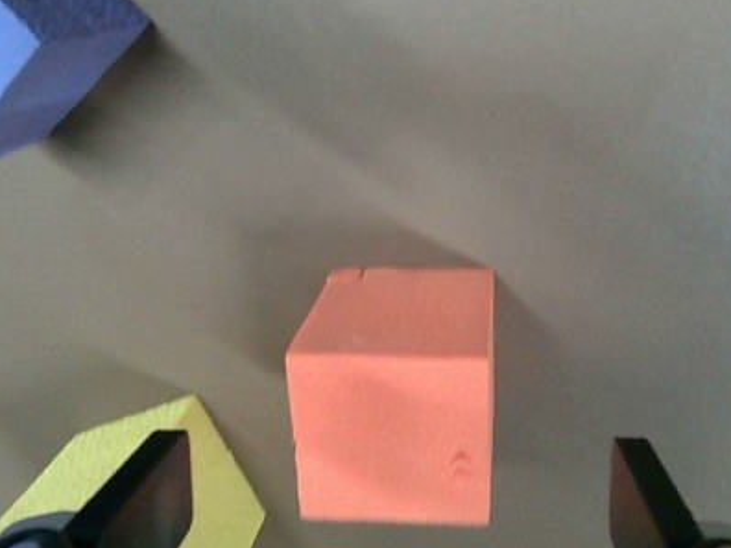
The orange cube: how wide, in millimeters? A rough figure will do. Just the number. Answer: 60
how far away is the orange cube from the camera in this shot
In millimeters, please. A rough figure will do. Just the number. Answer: 209
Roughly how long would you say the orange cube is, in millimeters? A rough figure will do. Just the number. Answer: 85
